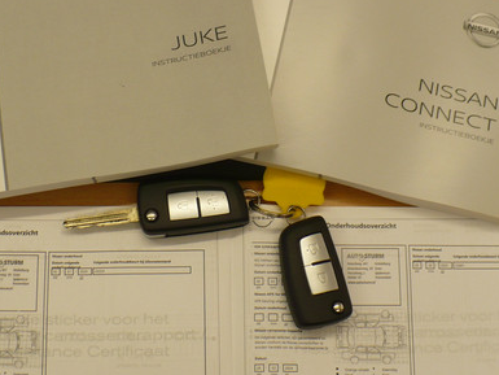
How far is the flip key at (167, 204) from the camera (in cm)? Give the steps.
Endpoints: (64, 220), (248, 209)
True size ≈ 11.3 cm
Size in pixels = √((248 - 64)² + (220 - 209)²) = 184 px
Focal length ≈ 890 px
Distance from the camera = focal length × true size / size in pixels = 890 × 11.3 / 184 = 54.7 cm
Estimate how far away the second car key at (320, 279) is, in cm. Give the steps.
Endpoints: (297, 220), (327, 326)
True size ≈ 6.6 cm
Size in pixels = √((327 - 297)² + (326 - 220)²) = 110 px
Distance from the camera = focal length × true size / size in pixels = 890 × 6.6 / 110 = 53.4 cm
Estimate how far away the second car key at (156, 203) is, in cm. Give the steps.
Endpoints: (62, 222), (249, 210)
True size ≈ 11.4 cm
Size in pixels = √((249 - 62)² + (222 - 210)²) = 187 px
Distance from the camera = focal length × true size / size in pixels = 890 × 11.4 / 187 = 54.3 cm
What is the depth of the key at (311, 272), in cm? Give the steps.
Endpoints: (297, 220), (326, 325)
True size ≈ 6.6 cm
Size in pixels = √((326 - 297)² + (325 - 220)²) = 109 px
Distance from the camera = focal length × true size / size in pixels = 890 × 6.6 / 109 = 53.9 cm
